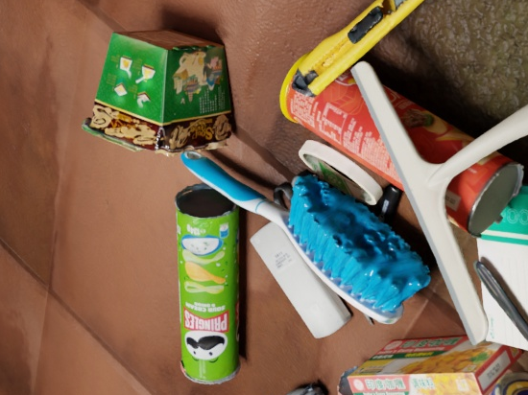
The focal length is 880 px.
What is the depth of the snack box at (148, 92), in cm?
88.7
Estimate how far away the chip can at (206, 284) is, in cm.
100.2
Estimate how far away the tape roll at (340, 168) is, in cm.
81.0
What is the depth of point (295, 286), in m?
0.930
